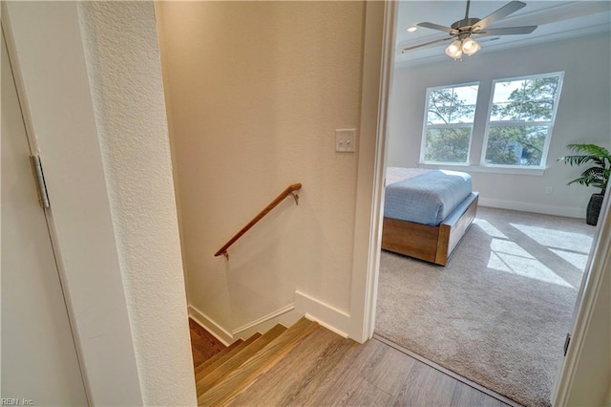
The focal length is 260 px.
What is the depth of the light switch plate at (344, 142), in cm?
131.2
